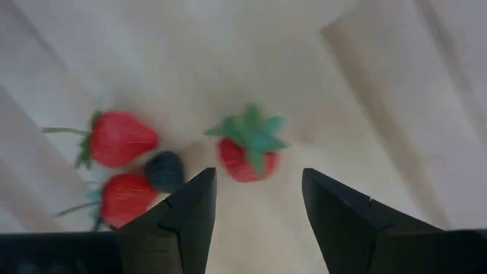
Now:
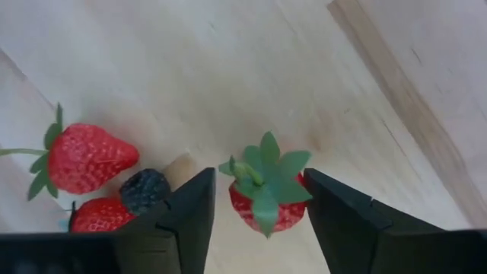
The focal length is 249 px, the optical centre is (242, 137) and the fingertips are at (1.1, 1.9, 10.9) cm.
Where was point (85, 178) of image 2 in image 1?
[119, 154]
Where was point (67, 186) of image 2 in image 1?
[105, 159]
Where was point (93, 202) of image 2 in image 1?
[121, 177]
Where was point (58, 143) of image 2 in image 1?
[100, 126]
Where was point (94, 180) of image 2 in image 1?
[126, 156]
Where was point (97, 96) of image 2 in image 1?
[128, 88]
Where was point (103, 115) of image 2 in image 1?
[132, 104]
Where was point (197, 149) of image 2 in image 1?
[206, 137]
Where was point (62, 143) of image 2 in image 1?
[103, 126]
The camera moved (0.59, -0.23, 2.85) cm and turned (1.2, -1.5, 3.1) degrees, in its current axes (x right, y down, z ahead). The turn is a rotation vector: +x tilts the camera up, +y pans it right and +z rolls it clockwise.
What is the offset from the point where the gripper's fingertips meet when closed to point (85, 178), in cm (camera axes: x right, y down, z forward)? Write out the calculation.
Same point in image 1: (119, 154)
Lens distortion: small
Without the rotation = (119, 154) rotated by (-1.2, 1.5, -3.1) degrees = (128, 165)
Disparity in x = 128 - 85 = 43 px
Pixels from centre = 128 - 242 = -114 px
Depth = (focal length * move right - pixels from centre * move ahead) / disparity = (249 * 0.59 - (-114) * 2.85) / 43 = (146.91 - (-324.9)) / 43 = 471.81 / 43 = 11.0 cm
Right of the camera = (x - centre x) * depth / focal length = (85 - 242) * 11.0 / 249 = -6.9 cm
Down from the camera = (y - centre y) * depth / focal length = (178 - 137) * 11.0 / 249 = 1.8 cm
Offset = (right, down, depth) - fingertips = (-6.9, 1.8, 11.0) - (1.1, 1.9, 10.9) = (-8.0, -0.1, 0.1) cm
Between the fingers? no
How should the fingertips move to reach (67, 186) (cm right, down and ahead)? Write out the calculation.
Same point in image 1: (105, 159)
Lens distortion: small
Without the rotation = (105, 159) rotated by (-1.2, 1.5, -3.1) degrees = (115, 171)
Disparity in x = 115 - 67 = 48 px
Pixels from centre = 115 - 242 = -127 px
Depth = (focal length * move right - pixels from centre * move ahead) / disparity = (249 * 0.59 - (-127) * 2.85) / 48 = (146.91 - (-361.95)) / 48 = 508.86 / 48 = 10.6 cm
Right of the camera ~ -7.6 cm
Down from the camera ~ 2.1 cm
Offset = (right, down, depth) - fingertips = (-7.6, 2.1, 10.6) - (1.1, 1.9, 10.9) = (-8.7, 0.2, -0.3) cm
Between the fingers? no
